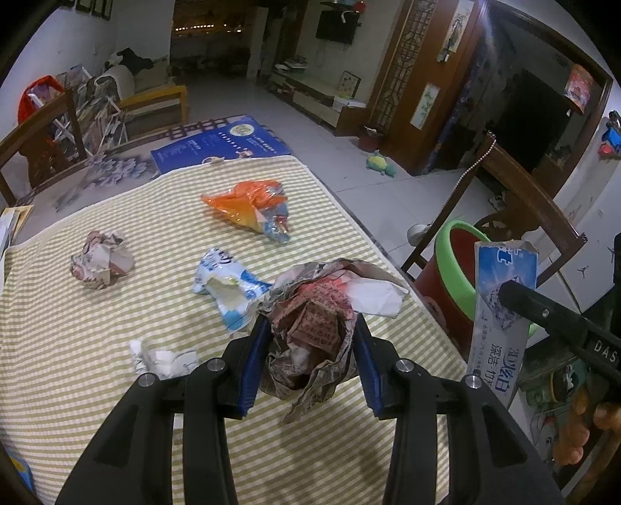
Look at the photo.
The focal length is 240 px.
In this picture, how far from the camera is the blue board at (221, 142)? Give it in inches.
17.3
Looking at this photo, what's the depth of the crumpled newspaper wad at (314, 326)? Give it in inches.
3.5
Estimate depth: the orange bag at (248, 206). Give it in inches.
11.4
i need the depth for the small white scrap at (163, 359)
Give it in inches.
7.5
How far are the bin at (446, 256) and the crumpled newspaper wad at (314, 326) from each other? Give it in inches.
11.2
